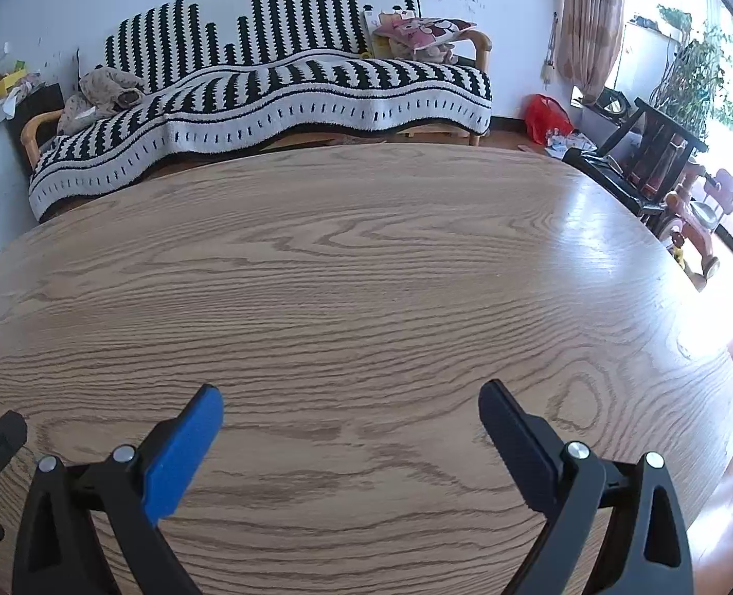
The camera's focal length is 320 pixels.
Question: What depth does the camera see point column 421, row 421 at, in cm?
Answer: 16.5 cm

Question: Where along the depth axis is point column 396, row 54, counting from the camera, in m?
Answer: 1.002 m

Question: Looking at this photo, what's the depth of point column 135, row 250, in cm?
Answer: 26.0 cm

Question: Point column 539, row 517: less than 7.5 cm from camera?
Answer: nope

